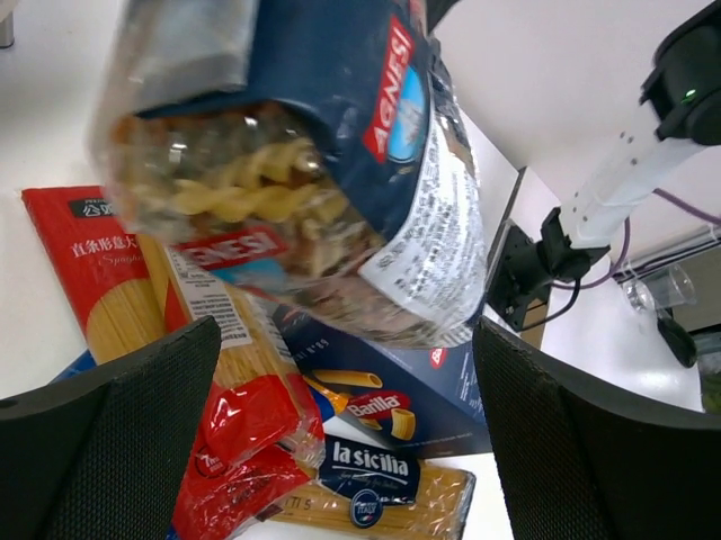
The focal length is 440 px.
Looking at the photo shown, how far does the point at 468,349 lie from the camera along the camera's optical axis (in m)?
0.365

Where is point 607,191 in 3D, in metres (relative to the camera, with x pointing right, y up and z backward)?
(0.271, 0.090, -0.481)

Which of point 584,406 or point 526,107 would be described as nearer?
point 584,406

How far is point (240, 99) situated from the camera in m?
0.068

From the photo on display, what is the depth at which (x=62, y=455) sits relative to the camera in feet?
0.235

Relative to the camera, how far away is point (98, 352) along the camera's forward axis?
29.0cm

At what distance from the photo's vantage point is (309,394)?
31.4cm

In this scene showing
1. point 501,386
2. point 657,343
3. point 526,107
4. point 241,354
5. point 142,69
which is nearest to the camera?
point 142,69

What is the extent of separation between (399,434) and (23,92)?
17.55 inches

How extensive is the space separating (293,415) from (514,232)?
561mm

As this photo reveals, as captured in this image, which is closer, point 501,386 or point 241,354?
point 501,386

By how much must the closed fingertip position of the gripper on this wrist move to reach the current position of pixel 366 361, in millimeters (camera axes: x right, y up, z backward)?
(11, -48, -177)

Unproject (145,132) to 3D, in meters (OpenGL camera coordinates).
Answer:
(-0.037, 0.025, -0.077)

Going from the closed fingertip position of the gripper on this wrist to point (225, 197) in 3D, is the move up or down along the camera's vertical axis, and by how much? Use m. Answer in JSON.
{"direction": "up", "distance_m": 0.031}

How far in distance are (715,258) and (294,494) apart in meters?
0.839

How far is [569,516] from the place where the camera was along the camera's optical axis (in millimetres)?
79

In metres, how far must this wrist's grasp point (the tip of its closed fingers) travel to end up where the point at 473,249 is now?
0.053

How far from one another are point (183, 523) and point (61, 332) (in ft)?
0.572

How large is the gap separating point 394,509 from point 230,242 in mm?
368

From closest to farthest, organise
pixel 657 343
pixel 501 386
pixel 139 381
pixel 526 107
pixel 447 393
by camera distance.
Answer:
pixel 139 381, pixel 501 386, pixel 447 393, pixel 526 107, pixel 657 343

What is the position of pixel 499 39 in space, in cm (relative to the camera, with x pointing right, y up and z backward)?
(23.5, 39.6, -74.1)

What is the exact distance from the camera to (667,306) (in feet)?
2.882

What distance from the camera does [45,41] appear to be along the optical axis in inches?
16.23

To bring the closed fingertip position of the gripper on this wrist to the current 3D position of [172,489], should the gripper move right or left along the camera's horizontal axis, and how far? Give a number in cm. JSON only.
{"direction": "left", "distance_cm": 4.2}

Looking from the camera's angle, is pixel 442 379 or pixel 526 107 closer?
pixel 442 379

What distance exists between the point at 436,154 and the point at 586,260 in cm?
53.7

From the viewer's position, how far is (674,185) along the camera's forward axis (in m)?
0.762
